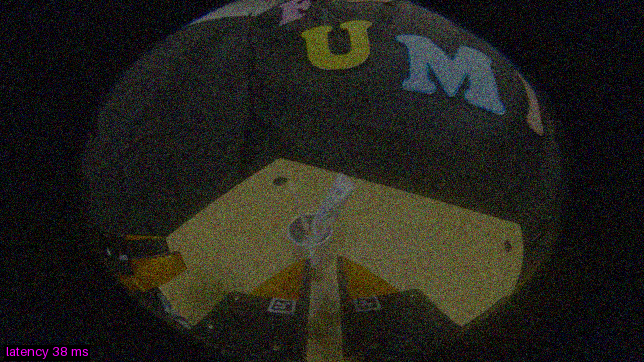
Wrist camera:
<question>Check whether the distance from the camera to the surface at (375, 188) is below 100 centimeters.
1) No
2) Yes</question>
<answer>2</answer>
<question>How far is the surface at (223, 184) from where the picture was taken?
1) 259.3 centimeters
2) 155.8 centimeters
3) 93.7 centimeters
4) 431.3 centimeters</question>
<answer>3</answer>
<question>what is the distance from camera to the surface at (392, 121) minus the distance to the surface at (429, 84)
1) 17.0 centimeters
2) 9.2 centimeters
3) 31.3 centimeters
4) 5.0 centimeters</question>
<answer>1</answer>
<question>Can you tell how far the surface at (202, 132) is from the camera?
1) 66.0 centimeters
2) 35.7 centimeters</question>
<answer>1</answer>
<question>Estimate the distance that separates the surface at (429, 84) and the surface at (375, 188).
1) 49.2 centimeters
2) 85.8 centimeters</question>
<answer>1</answer>
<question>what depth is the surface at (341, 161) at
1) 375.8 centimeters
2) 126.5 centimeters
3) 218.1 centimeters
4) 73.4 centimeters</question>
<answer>4</answer>
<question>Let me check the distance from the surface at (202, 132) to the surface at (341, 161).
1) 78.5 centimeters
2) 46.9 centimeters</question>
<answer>1</answer>
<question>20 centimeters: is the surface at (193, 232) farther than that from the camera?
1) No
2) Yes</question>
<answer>2</answer>
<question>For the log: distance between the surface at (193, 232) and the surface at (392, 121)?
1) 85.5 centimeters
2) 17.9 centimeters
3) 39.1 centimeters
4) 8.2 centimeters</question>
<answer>1</answer>
